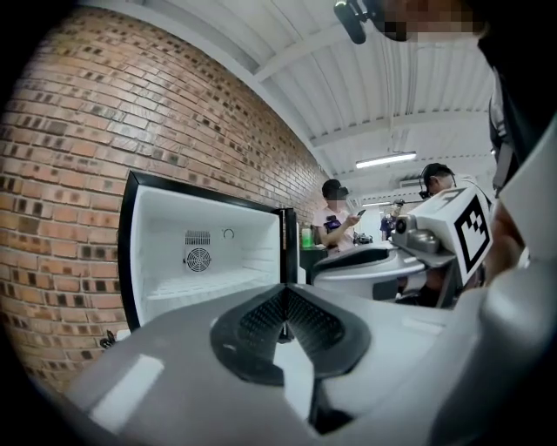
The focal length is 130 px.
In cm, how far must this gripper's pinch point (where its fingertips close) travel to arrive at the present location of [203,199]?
23.9

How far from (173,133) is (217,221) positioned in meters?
0.521

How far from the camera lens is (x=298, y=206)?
1430 mm

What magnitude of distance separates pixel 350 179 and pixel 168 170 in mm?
3912

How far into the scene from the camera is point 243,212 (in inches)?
13.56

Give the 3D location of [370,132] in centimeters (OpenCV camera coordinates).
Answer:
(141.3, -140.6, 164.6)

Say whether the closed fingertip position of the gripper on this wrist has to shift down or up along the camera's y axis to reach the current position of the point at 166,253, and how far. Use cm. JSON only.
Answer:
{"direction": "down", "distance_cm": 4.7}

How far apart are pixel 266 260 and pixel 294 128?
5.894ft

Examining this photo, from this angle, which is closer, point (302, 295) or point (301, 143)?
point (302, 295)

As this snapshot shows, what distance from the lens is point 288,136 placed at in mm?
1380

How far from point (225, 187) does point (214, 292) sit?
583mm

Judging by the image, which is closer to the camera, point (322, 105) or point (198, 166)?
point (198, 166)

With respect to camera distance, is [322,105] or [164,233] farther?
[322,105]

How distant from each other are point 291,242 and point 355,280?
0.330m

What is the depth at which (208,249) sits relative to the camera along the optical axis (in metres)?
0.430

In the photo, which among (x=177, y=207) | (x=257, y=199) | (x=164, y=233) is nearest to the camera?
(x=177, y=207)

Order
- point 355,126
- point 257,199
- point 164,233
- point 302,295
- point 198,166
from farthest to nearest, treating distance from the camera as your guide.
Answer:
point 355,126, point 257,199, point 198,166, point 164,233, point 302,295

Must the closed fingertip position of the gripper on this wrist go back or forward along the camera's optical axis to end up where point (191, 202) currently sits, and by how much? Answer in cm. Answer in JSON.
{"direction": "forward", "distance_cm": 13.2}

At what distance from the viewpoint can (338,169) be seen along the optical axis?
3.177 m

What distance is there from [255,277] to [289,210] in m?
0.241

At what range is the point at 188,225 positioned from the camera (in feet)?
1.270

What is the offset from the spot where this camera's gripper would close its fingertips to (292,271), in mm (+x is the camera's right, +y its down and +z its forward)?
(27, 113, 301)

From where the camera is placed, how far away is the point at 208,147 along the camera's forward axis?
2.039 ft

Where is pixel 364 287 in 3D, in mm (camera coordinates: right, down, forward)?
(69, 56, 93)

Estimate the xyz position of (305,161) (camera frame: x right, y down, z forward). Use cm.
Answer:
(32.8, -81.5, 171.7)

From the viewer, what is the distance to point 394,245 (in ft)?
0.432

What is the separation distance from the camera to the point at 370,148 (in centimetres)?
218.0
